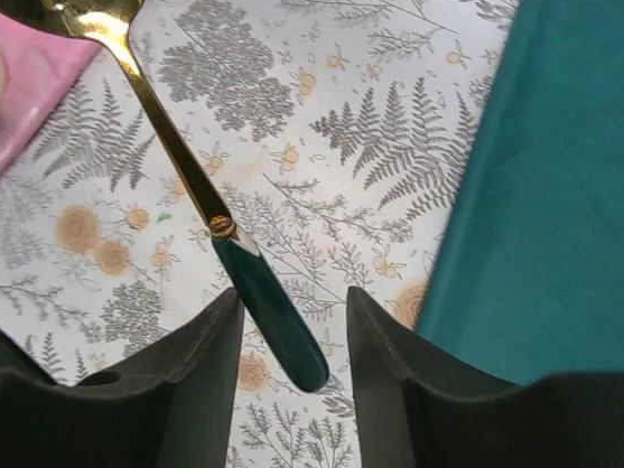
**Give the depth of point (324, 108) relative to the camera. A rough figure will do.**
34 centimeters

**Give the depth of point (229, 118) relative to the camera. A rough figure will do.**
35 centimeters

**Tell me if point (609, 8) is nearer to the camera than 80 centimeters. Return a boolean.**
true

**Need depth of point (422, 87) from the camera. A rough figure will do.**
33 centimeters

